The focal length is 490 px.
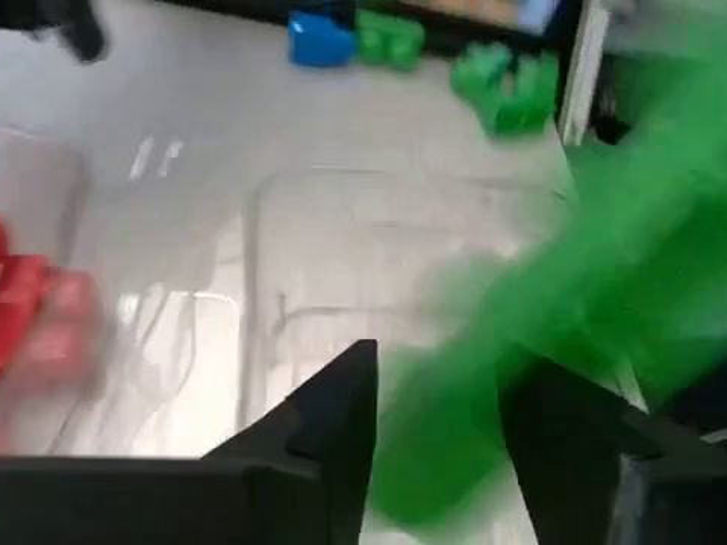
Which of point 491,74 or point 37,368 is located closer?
point 37,368

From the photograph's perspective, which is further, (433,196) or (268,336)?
(433,196)

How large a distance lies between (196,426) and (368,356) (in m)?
0.195

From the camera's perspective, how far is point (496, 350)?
0.095 m

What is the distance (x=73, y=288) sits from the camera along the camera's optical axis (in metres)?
0.264

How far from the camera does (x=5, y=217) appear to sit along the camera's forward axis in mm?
306

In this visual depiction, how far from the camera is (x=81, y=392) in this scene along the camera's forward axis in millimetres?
255

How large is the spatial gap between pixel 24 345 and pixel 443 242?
0.262 meters

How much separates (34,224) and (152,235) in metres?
0.069

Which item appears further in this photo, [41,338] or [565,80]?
[565,80]

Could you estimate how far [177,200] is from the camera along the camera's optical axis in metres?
0.340

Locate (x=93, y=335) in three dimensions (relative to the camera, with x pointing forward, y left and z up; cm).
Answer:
(27.3, 14.9, -3.5)

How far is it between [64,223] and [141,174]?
0.061m

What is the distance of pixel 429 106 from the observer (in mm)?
459

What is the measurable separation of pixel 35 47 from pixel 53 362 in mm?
297

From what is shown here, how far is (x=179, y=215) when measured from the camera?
332 millimetres

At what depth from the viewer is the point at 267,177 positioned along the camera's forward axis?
36.8 cm

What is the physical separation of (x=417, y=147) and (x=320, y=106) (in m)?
0.092

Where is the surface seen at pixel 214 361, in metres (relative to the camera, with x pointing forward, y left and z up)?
(0.279, 0.084, -0.050)

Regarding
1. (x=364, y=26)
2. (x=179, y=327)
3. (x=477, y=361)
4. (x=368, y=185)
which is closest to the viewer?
(x=477, y=361)

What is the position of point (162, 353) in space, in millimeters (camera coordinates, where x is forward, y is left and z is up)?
(276, 112, -45)

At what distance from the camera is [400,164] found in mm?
406

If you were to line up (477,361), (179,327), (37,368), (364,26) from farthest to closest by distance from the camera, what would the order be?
(364,26) → (179,327) → (37,368) → (477,361)
